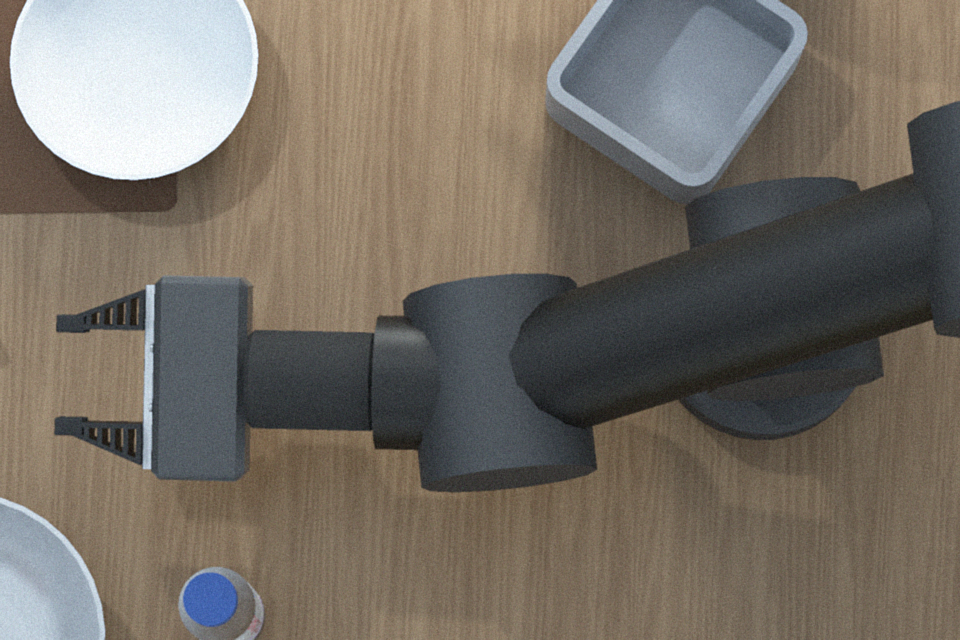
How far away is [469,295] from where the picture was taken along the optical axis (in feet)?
5.375

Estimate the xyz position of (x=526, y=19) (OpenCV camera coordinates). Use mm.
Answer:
(29, -189, 1849)

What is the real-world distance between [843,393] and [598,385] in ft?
0.736

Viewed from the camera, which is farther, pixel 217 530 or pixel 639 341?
pixel 217 530

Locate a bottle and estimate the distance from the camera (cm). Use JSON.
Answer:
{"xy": [221, 606], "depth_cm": 165.5}

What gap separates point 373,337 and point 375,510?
6.42 inches

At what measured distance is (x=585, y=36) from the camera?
5.882 feet

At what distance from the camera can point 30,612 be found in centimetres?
178.0

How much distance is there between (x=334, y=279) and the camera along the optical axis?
1.821 m

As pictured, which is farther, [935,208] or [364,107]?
[364,107]

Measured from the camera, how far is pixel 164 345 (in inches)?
65.72

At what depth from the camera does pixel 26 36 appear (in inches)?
71.61

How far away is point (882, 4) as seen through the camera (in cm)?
185.0

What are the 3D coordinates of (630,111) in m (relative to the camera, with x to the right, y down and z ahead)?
(0.094, -0.130, 1.835)

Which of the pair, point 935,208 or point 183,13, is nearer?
point 935,208

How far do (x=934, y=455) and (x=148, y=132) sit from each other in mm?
526

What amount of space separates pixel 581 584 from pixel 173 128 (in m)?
0.380

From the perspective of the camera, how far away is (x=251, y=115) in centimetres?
183.9
